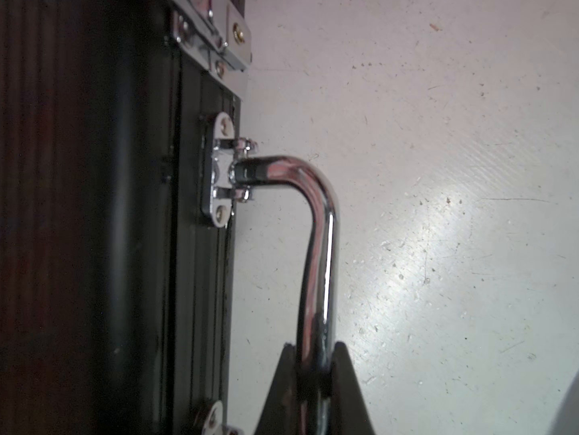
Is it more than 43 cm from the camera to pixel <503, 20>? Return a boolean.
false
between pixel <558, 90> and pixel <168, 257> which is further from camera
pixel <558, 90>
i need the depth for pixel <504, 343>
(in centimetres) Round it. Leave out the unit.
19
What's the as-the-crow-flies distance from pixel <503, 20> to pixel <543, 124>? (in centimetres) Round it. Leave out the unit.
8
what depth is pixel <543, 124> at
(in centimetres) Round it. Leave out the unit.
19
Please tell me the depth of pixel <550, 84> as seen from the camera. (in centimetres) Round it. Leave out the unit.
18
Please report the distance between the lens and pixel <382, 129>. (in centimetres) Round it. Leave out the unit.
18
